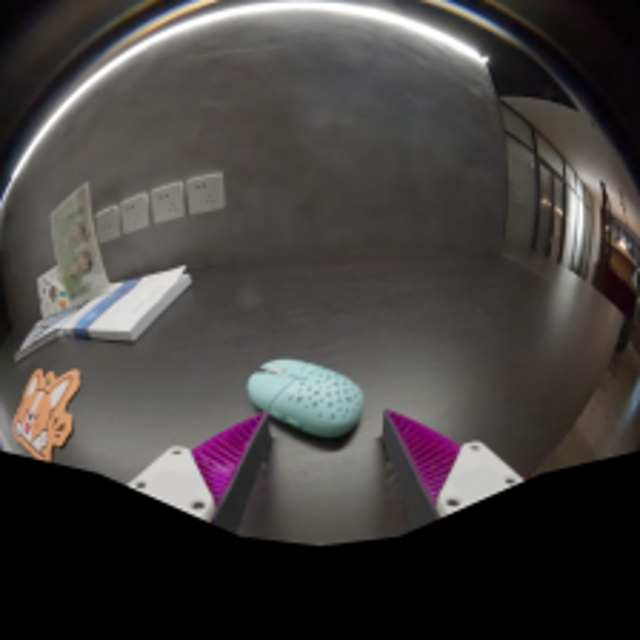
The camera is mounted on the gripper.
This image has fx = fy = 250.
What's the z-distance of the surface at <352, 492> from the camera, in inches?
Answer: 5.6 inches.
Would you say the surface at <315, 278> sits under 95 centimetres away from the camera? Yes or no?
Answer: Yes.
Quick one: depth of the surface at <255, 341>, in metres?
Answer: 0.304 metres.
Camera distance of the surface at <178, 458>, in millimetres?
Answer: 85 millimetres.
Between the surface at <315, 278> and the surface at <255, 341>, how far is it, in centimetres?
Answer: 21.8 centimetres.
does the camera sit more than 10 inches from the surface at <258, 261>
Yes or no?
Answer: Yes.
